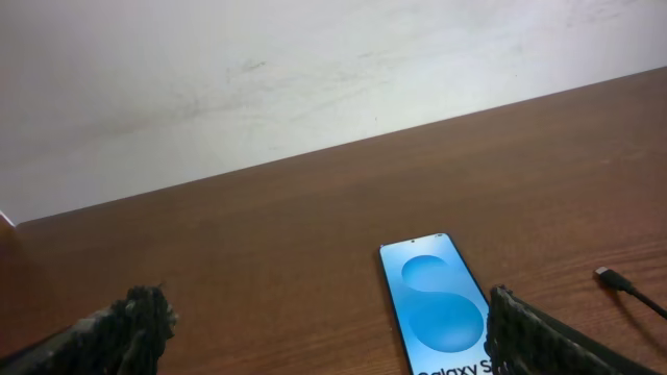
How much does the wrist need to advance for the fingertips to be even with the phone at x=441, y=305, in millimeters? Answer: 140 mm forward.
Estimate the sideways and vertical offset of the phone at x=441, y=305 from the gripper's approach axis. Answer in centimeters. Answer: The gripper should go 9.0 cm to the right and 14.1 cm down.
